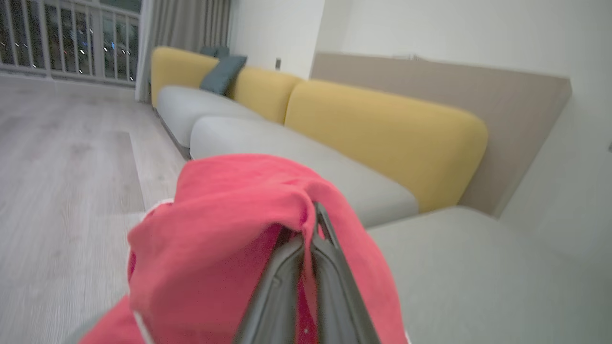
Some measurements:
(1) Does the grey seat near column 477, row 277 lie beyond 0.2 meters of the camera?
[1] No
[2] Yes
Solution: [2] Yes
(2) Report the depth value at point column 502, row 281.
[1] 0.90 meters
[2] 0.45 meters
[3] 1.81 meters
[4] 3.65 meters
Solution: [2] 0.45 meters
(3) How much is the distance from point column 47, row 110 to the grey seat near column 477, row 277?
[1] 1.59 meters
[2] 3.13 meters
Solution: [2] 3.13 meters
